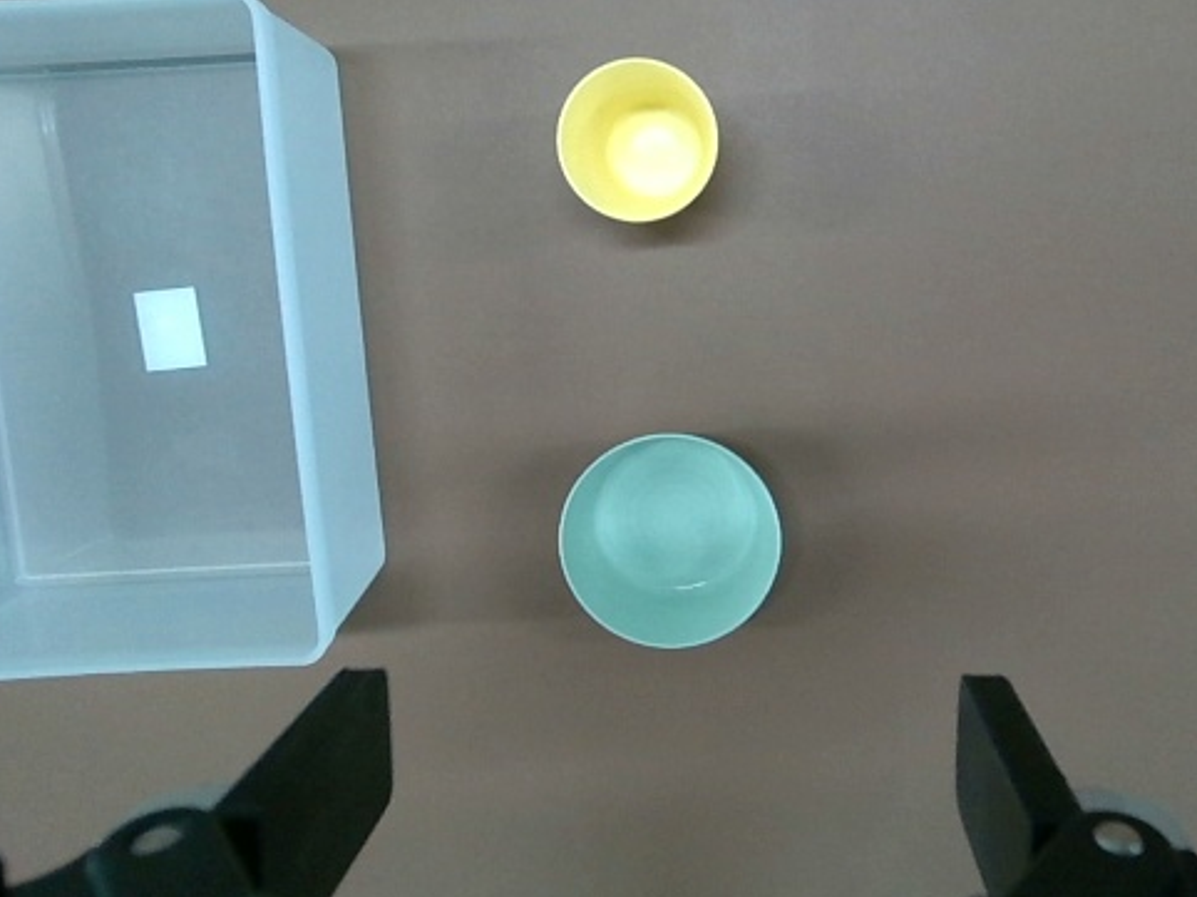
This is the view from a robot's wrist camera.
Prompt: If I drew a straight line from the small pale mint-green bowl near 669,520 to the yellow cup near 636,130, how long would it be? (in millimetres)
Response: 225 millimetres

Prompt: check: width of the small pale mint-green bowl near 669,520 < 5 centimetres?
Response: no

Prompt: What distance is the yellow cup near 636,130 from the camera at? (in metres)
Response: 0.539 metres

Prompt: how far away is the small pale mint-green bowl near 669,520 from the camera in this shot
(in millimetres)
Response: 564 millimetres

